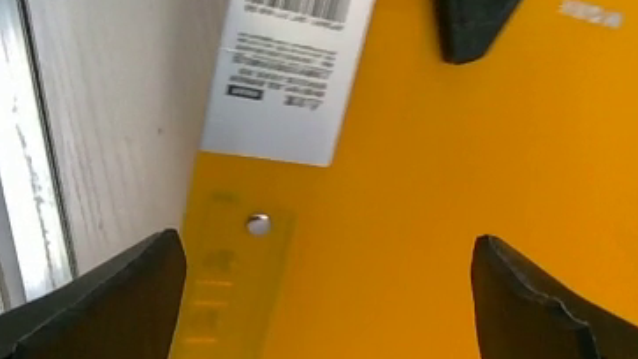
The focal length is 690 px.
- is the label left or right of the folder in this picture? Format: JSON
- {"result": "left"}
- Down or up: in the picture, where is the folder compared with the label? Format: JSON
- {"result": "down"}
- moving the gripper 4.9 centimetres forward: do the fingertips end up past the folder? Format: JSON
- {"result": false}
